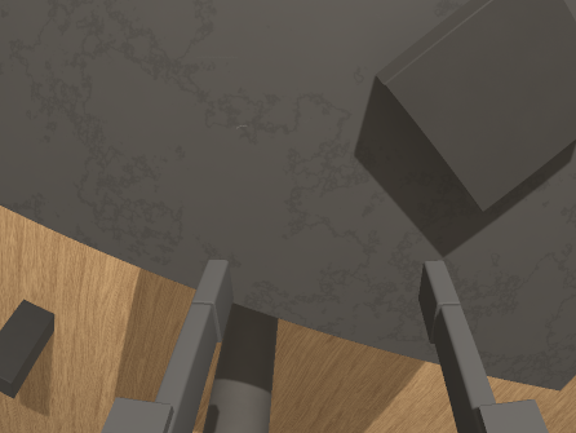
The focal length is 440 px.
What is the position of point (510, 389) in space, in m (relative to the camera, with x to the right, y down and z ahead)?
(0.990, 0.799, 1.716)

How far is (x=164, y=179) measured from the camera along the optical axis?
0.287 meters

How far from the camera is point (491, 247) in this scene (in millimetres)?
300

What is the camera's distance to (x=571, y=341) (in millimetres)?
347

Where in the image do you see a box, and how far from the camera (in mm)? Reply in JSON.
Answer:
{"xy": [501, 83], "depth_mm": 214}

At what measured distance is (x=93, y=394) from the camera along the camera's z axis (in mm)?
1853

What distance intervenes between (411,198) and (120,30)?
0.707 feet

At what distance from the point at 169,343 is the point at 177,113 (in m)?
1.527

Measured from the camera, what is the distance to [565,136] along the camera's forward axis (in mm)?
225

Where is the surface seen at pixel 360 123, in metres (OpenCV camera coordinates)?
(0.044, -0.057, 0.262)

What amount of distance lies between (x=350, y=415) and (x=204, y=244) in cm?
175.2

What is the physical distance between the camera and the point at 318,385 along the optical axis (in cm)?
170.7

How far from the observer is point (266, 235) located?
0.996 ft

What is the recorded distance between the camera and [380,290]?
32.2 cm

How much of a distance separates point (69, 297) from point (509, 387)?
1.893m
